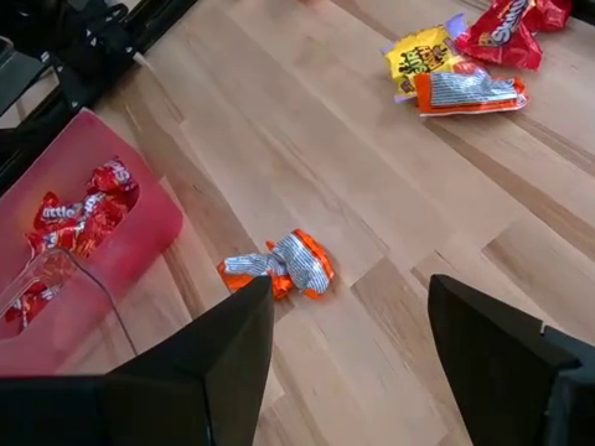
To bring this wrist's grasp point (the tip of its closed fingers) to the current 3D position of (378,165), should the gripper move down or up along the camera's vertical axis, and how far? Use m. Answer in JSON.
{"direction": "up", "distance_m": 0.068}

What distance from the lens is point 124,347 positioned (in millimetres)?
397

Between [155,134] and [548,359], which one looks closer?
[548,359]

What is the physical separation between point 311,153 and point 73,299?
258mm

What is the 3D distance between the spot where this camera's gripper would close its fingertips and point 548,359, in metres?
0.05

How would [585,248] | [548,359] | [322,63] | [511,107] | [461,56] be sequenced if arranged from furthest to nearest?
1. [322,63]
2. [461,56]
3. [511,107]
4. [585,248]
5. [548,359]

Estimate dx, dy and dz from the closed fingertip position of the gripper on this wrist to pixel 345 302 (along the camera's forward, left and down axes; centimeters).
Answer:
(20.1, -2.1, 4.3)

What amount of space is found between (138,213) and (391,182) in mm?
225

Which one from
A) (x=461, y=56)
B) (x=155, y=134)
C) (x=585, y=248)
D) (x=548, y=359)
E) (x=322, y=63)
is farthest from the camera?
(x=155, y=134)

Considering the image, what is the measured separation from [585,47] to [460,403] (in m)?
0.33

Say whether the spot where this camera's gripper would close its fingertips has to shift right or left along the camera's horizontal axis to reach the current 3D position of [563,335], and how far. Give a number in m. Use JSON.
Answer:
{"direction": "right", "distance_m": 0.030}

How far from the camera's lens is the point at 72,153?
481mm

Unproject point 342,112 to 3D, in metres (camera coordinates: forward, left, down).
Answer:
(0.378, -0.043, -0.105)

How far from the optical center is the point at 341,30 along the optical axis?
417 mm

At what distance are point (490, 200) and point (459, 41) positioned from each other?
0.14 metres

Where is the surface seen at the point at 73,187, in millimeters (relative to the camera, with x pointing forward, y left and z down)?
(503, 272, -43)

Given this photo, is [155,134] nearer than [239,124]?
No

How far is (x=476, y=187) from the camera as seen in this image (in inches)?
11.54

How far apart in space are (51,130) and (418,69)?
51.8 centimetres

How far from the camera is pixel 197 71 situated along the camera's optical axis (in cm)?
50.7

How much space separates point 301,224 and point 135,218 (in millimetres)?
151

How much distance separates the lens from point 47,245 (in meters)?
0.46

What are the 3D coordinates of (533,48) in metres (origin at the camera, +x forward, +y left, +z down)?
(0.294, -0.180, -0.133)

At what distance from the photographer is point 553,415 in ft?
0.19

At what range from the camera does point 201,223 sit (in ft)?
1.34

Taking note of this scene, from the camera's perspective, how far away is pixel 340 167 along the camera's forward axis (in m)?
0.36
